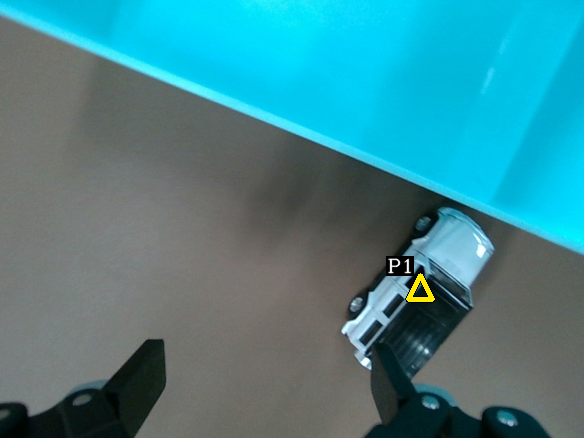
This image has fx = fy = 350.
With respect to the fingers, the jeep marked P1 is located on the right.
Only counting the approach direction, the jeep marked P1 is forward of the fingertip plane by 7.9 cm.
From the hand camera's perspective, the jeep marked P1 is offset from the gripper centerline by 0.4 cm up.
